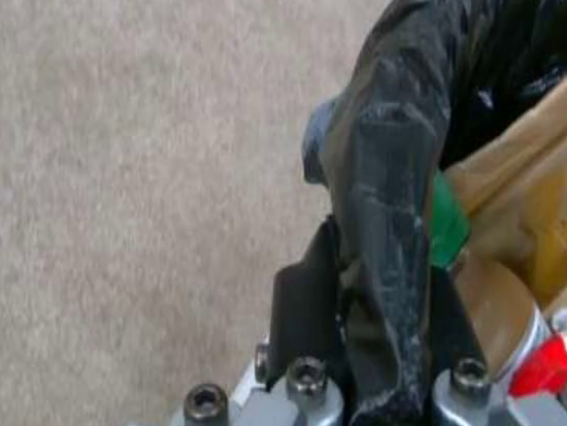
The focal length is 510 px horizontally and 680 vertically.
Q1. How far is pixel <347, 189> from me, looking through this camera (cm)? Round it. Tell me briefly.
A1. Looks like 10 cm.

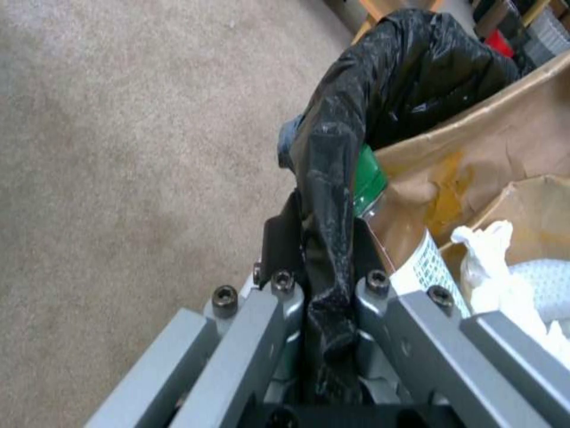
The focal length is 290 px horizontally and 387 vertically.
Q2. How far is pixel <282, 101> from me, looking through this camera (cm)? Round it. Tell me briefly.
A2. Looks like 78 cm.

